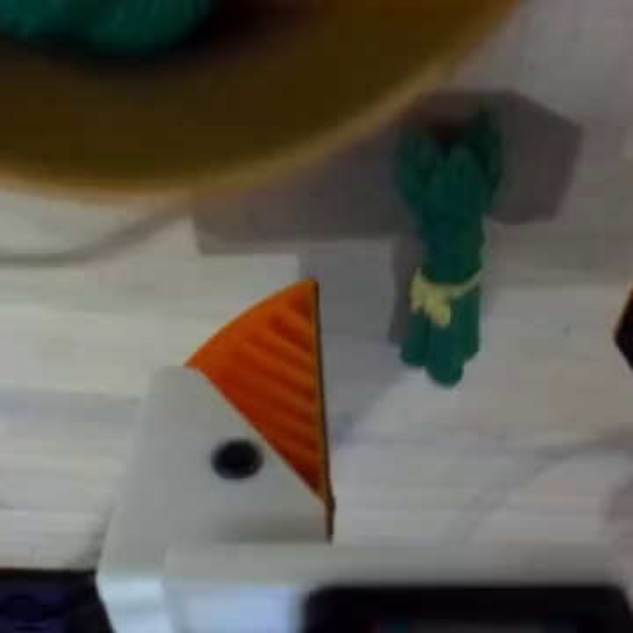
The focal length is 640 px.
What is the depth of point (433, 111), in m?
0.212
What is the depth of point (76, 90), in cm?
12.2
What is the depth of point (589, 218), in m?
0.237
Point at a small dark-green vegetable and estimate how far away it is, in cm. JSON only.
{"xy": [443, 264], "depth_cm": 22.4}
